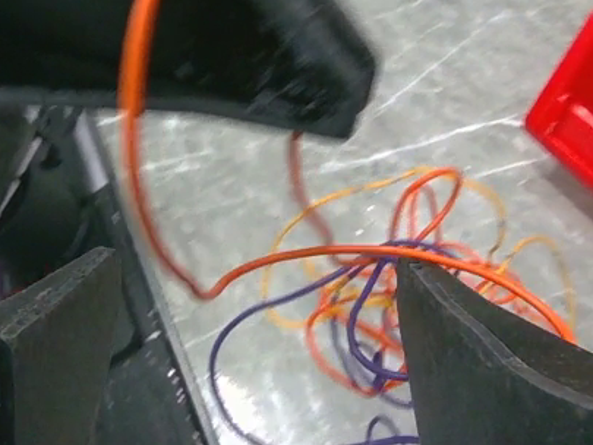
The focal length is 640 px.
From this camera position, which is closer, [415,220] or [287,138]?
[415,220]

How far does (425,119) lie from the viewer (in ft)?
1.21

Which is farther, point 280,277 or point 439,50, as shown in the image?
point 439,50

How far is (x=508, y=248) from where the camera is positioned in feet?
1.06

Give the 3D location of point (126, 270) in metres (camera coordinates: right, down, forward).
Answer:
(-0.104, 0.029, 0.387)

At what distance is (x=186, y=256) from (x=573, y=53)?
0.768ft

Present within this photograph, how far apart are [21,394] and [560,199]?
0.29 m

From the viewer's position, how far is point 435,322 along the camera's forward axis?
11.3 cm

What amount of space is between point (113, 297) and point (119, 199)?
0.915ft

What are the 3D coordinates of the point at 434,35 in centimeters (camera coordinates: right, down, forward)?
(8.5, -11.6, 39.0)

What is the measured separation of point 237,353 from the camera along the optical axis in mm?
345

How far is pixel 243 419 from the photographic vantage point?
33.0cm

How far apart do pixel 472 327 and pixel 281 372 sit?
0.810 ft

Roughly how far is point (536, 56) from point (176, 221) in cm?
23.4

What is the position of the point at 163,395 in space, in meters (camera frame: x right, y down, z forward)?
(-0.072, 0.093, 0.347)

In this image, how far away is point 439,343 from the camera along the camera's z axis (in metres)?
0.11

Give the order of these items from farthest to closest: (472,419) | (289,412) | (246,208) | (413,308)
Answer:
(246,208)
(289,412)
(413,308)
(472,419)

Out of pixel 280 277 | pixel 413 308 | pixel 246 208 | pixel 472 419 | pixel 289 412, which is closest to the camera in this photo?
pixel 472 419

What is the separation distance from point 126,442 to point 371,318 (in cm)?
14.6

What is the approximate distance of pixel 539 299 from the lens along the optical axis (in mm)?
307

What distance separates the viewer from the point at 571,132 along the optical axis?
29.6 cm

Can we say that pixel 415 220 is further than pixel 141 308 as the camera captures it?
No

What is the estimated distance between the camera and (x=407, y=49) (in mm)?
392
